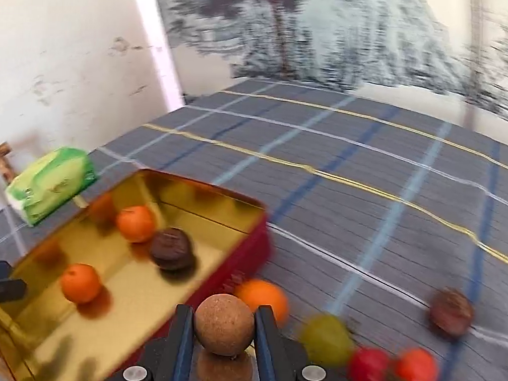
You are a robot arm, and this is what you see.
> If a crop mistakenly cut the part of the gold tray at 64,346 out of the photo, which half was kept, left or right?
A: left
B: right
B
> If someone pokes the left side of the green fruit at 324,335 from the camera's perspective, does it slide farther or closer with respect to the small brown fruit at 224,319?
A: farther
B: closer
A
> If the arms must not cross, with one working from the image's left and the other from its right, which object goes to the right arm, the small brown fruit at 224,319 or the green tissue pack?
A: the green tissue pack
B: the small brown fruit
B
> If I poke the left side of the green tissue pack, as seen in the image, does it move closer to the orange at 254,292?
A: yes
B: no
A
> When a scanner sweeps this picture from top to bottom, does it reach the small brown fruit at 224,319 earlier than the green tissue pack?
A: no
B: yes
A
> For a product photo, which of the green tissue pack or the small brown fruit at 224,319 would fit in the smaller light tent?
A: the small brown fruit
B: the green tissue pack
A
